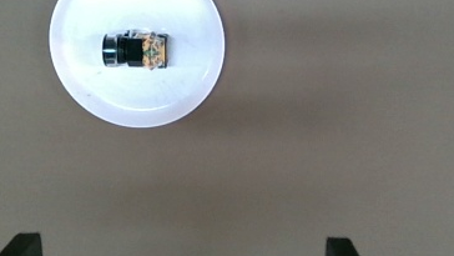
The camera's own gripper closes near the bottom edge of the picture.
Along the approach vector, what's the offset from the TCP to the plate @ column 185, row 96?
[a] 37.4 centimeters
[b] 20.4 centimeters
a

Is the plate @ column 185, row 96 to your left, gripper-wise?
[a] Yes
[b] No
a

